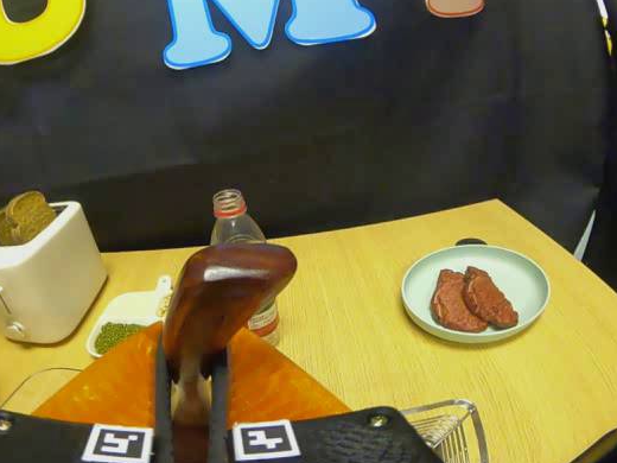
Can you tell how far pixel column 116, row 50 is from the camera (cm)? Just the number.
49.5
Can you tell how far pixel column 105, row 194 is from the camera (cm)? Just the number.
62.3
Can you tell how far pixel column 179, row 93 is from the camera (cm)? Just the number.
55.5
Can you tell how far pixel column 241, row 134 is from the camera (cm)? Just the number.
61.0
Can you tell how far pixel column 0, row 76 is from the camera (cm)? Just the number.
46.3
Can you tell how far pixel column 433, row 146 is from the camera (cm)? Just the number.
67.6
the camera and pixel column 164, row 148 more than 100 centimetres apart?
No.
